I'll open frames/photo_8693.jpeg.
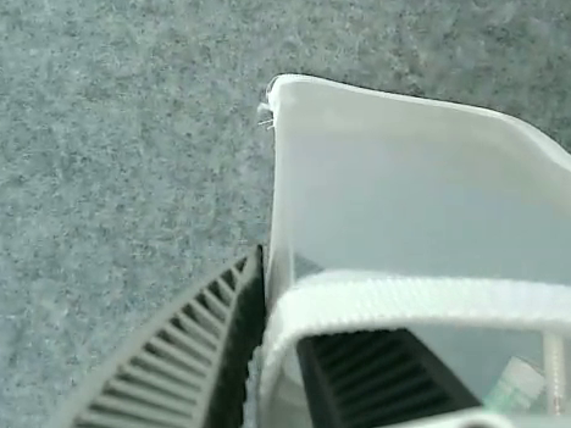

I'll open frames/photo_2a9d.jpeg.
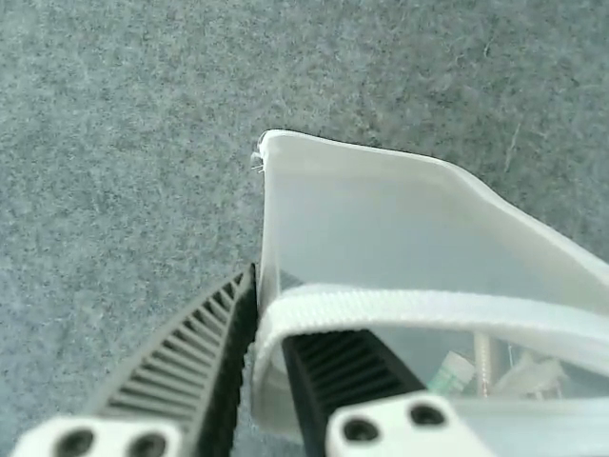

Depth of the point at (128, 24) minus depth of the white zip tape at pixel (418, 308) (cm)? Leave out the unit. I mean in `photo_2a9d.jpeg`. 17.6
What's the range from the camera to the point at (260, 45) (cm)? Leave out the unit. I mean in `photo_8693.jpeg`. 28.3
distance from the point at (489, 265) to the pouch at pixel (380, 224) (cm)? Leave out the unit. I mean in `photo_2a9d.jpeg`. 7.5
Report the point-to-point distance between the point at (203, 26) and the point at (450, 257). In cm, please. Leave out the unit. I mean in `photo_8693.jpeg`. 17.1
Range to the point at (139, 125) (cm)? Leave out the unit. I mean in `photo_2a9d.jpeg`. 27.7
